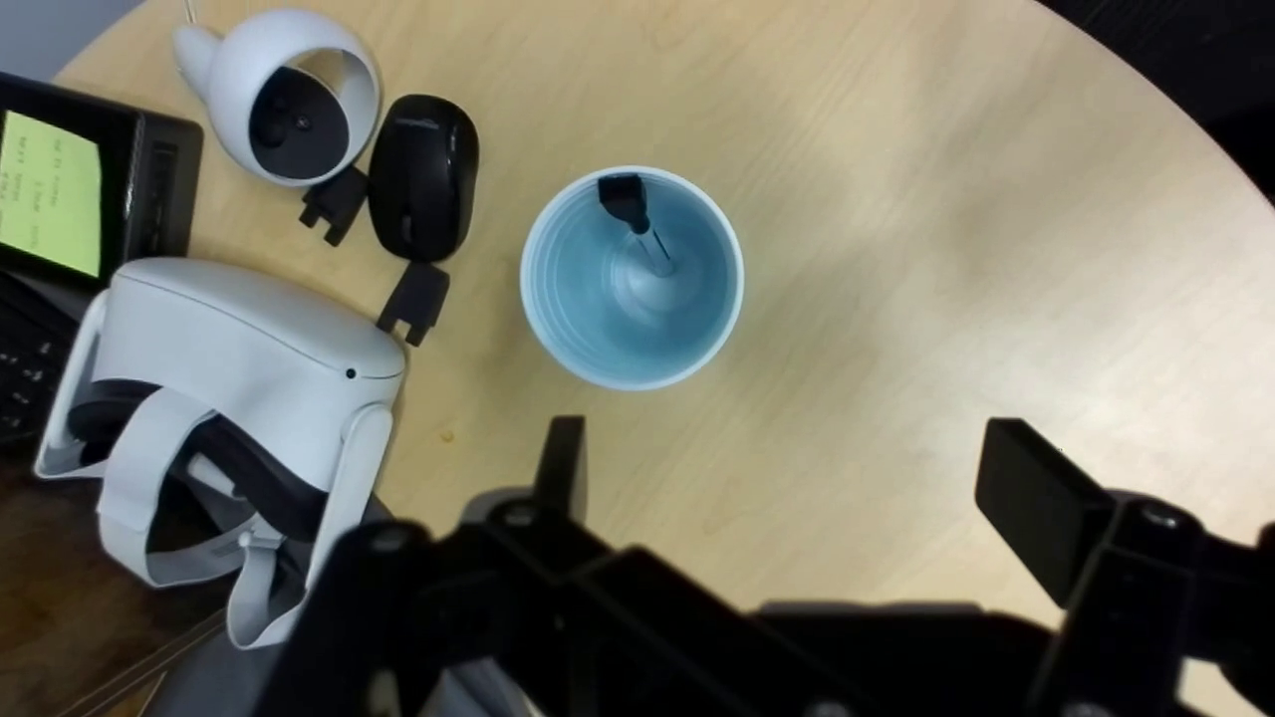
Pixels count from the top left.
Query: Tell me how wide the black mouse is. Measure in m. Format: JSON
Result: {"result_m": 0.061}
